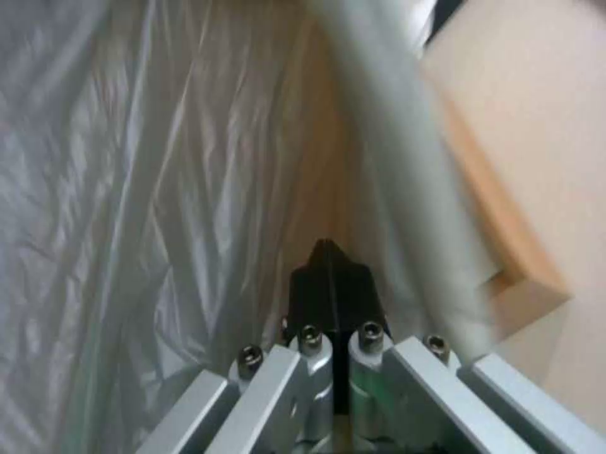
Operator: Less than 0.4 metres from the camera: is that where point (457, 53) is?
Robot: nope
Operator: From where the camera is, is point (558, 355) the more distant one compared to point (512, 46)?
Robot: nope
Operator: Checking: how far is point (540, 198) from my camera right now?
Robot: about 0.528 metres
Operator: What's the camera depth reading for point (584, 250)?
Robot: about 0.479 metres
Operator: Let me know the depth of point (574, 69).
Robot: about 0.513 metres
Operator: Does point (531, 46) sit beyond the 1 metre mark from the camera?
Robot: nope
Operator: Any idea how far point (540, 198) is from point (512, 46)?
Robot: about 0.233 metres
